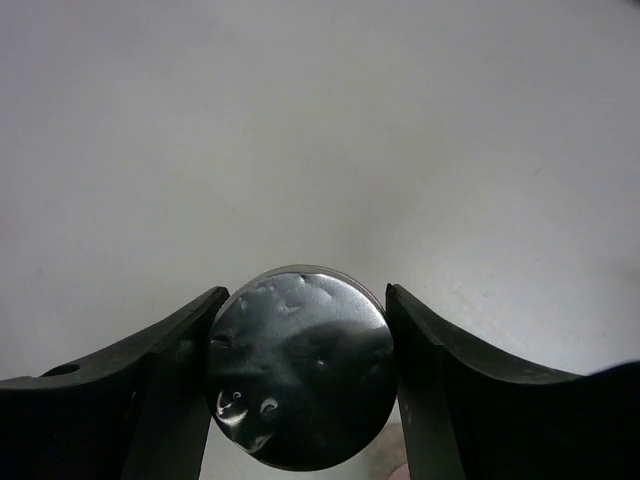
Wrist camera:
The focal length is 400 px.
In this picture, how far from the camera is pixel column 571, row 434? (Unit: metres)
0.044
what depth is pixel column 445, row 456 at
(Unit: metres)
0.079
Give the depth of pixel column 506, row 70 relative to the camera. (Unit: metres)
0.365
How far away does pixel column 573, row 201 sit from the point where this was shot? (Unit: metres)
0.331
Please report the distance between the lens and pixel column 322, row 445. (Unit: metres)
0.107
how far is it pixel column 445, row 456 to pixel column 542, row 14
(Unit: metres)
0.443
